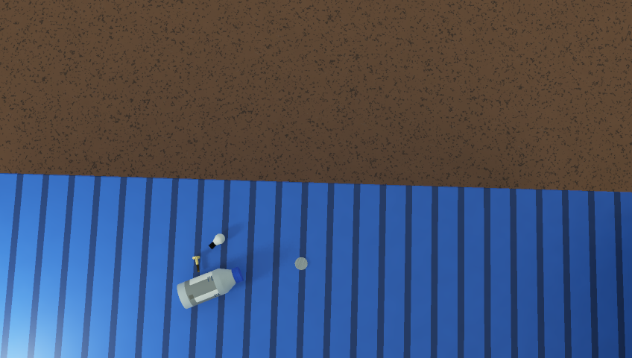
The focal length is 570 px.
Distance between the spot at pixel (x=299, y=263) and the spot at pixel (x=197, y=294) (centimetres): 20.6
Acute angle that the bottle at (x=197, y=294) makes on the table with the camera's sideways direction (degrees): 21
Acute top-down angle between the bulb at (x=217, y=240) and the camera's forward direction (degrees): 48
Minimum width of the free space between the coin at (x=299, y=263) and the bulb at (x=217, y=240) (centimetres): 14.5
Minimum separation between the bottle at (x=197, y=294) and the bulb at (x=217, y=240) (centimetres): 4.1
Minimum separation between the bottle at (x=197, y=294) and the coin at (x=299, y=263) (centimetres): 10.5
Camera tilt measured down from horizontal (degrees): 83
